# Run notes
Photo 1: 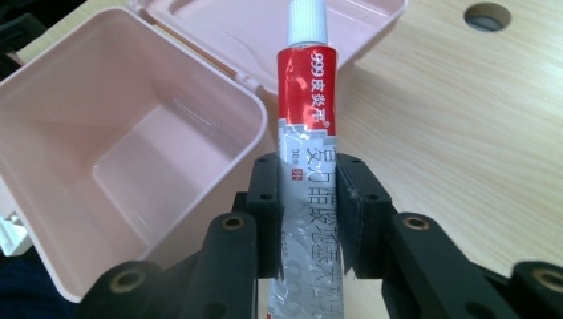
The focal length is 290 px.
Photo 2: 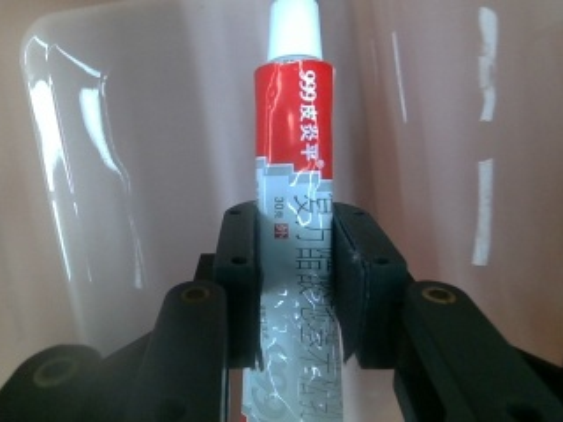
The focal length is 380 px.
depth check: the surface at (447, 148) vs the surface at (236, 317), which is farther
The surface at (447, 148).
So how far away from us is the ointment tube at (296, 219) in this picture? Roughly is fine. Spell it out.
Four inches.
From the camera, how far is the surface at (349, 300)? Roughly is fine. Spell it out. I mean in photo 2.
Three inches.
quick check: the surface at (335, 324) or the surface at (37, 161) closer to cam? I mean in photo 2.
The surface at (335, 324).
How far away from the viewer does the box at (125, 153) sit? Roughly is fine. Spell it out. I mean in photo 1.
Fourteen inches.
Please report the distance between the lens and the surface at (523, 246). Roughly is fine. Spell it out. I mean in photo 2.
Seven inches.
